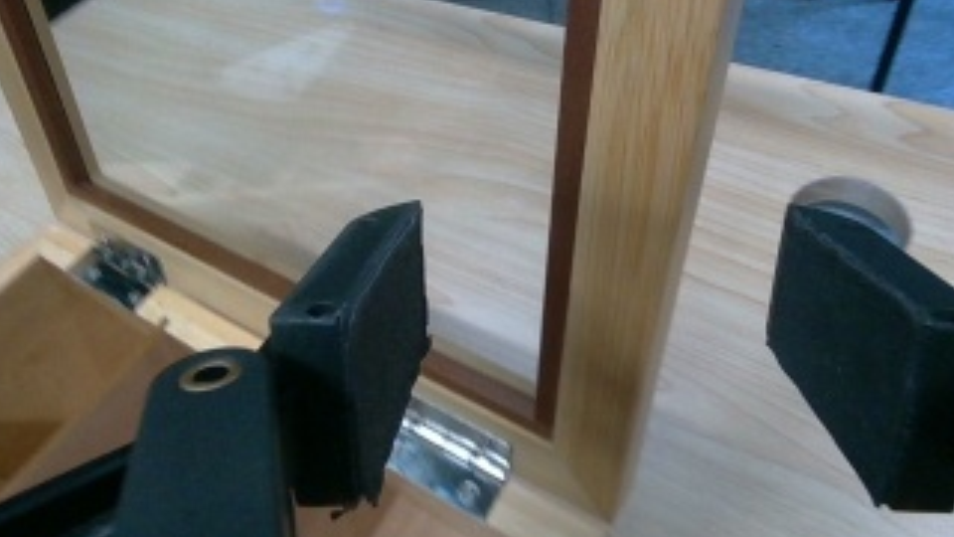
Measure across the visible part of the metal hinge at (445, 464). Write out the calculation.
Actual size ≈ 1.9 cm
Edges: (433, 491), (467, 422)
Apparent size = √((467 − 433)² + (491 − 422)²) = 77 px
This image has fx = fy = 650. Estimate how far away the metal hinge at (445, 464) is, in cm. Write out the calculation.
Depth = focal length × actual size / apparent size = 650 × 1.9 / 77 = 16.0 cm
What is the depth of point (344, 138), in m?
0.356
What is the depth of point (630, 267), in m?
0.115
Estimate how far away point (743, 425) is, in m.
0.232
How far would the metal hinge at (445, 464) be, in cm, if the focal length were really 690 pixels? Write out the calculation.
Depth = focal length × actual size / apparent size = 690 × 1.9 / 77 = 17.0 cm
